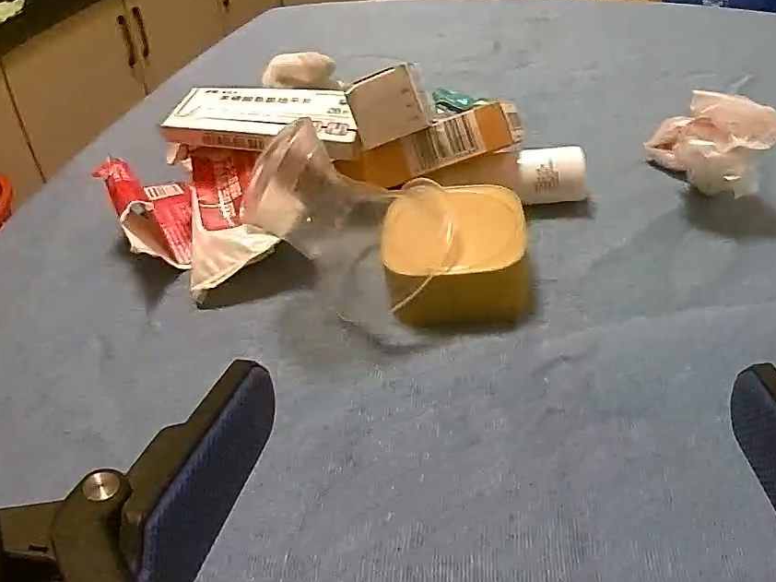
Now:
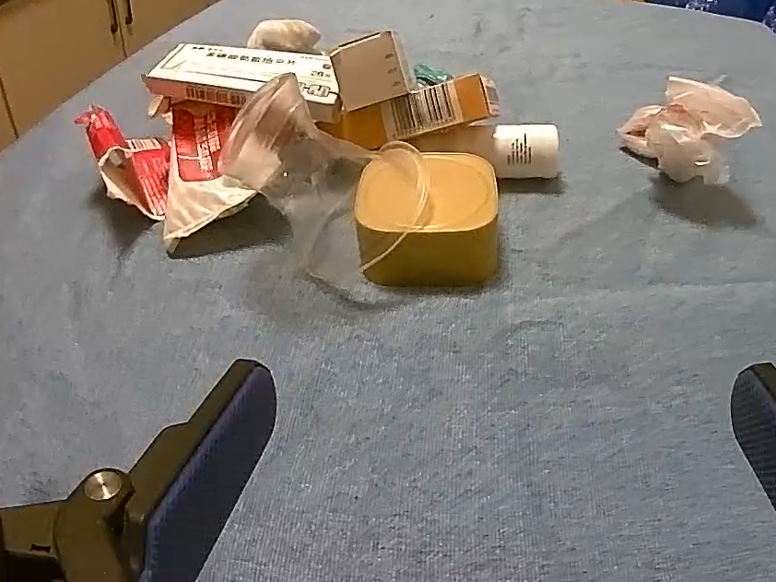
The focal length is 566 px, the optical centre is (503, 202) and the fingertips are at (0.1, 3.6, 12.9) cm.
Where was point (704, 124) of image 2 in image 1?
[732, 136]
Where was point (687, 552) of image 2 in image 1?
out of view
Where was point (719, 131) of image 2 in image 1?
[748, 143]
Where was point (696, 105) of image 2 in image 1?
[723, 118]
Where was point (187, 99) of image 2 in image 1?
[204, 145]
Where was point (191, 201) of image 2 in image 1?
[215, 250]
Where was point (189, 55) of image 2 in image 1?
[203, 100]
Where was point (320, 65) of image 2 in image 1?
[336, 102]
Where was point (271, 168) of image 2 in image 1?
[293, 214]
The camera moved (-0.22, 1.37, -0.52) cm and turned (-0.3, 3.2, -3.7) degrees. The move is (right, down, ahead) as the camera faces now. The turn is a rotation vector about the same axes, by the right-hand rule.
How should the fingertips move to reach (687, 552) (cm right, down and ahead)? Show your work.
Same point in image 1: out of view, so can't triangulate
Estimated depth ~ 14.6 cm
Right of the camera ~ 5.8 cm
Down from the camera ~ 10.9 cm
Offset = (right, down, depth) - fingertips = (5.8, 10.9, 14.6) - (0.1, 3.6, 12.9) = (5.7, 7.3, 1.7) cm
Between the fingers? no
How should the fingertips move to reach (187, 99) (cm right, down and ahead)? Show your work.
Same point in image 1: (204, 145)
Lens distortion: too large to triangulate
Estimated depth ~ 27.1 cm
Right of the camera ~ -17.2 cm
Down from the camera ~ -5.7 cm
Offset = (right, down, depth) - fingertips = (-17.2, -5.7, 27.1) - (0.1, 3.6, 12.9) = (-17.3, -9.3, 14.2) cm
Between the fingers? no
